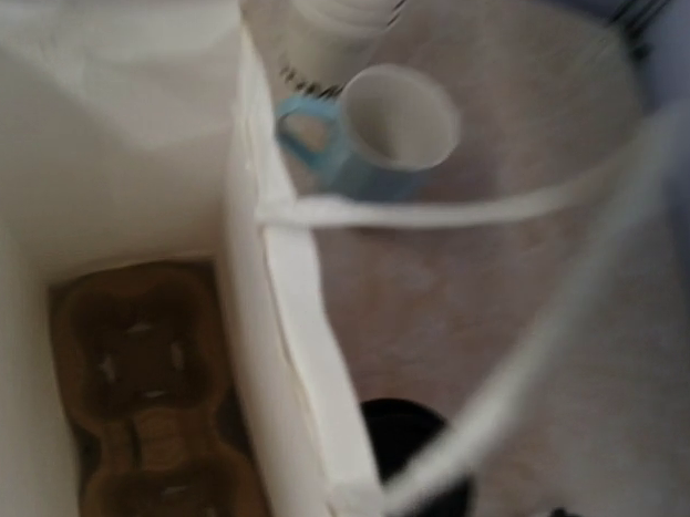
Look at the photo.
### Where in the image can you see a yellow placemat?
Yellow placemat not found.

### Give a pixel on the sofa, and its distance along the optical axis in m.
Not in this picture.

